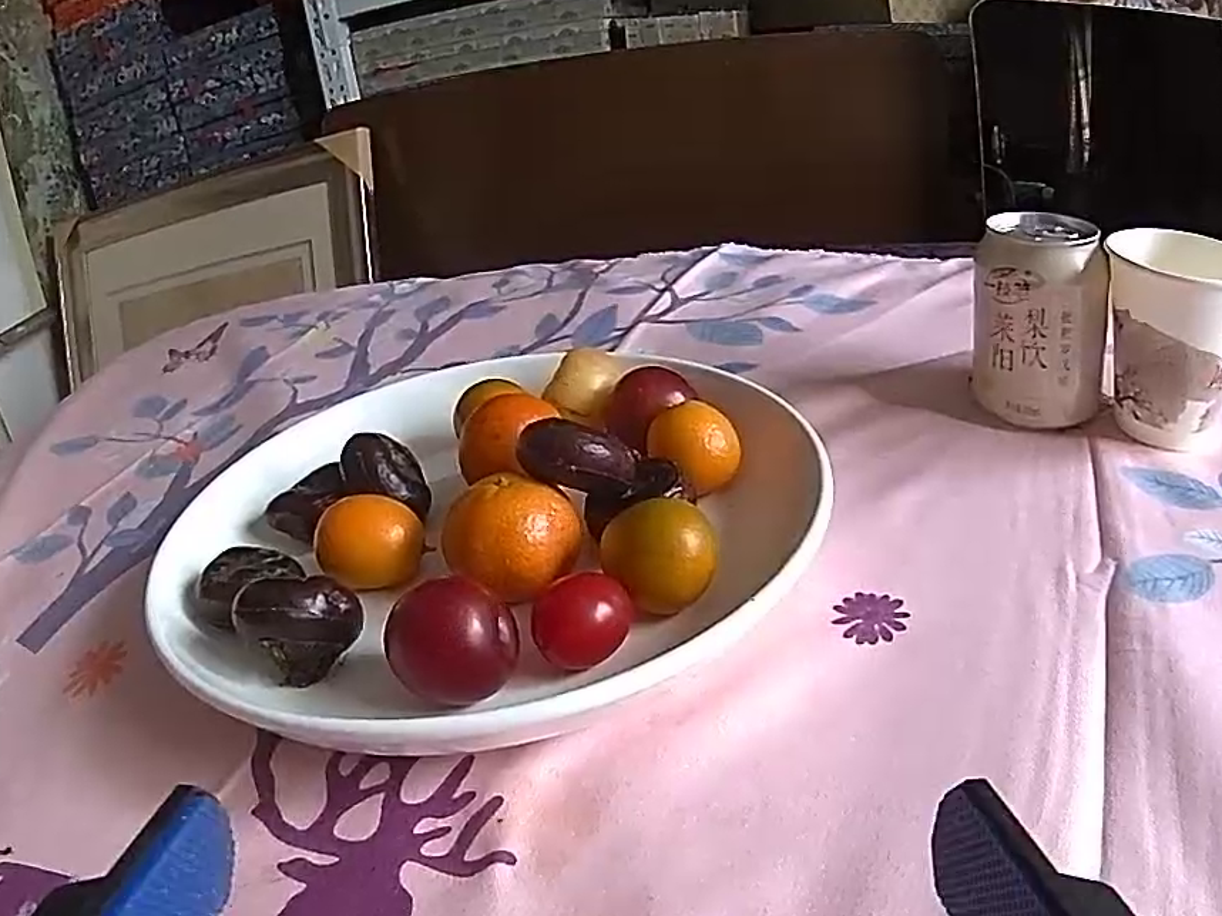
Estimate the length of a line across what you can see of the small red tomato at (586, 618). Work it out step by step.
Physical size: about 3.1 cm
Edge pixels: (537, 648), (627, 594)
Apparent size = sqrt((627 - 537)^2 + (648 - 594)^2) = 105 px
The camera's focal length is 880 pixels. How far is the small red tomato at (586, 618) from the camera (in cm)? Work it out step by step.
Distance from the camera = focal length * physical size / apparent size = 880 * 3.1 / 105 = 26.0 cm
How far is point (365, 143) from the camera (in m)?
1.154
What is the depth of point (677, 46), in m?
1.033
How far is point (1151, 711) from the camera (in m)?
0.216
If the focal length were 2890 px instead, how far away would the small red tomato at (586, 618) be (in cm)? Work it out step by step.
Distance from the camera = focal length * physical size / apparent size = 2890 * 3.1 / 105 = 85.3 cm
